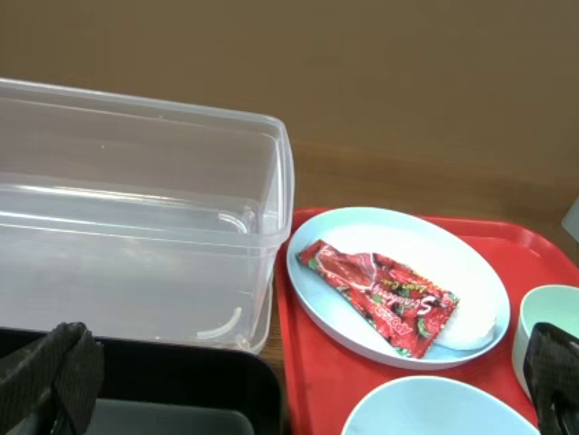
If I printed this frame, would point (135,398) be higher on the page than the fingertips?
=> no
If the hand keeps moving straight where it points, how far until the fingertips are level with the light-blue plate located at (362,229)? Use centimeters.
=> approx. 30.2 cm
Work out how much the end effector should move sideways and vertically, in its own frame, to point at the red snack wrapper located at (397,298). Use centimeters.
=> 6.3 cm to the right, then 14.9 cm down
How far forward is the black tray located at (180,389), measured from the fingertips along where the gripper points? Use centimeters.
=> approx. 10.6 cm
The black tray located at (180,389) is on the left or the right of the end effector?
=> left
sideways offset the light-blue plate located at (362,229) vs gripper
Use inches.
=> 1.9 in to the right
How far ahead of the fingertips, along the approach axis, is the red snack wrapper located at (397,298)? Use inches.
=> approx. 7.7 in
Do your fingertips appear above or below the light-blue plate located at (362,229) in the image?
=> below
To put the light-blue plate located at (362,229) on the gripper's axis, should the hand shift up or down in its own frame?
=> down
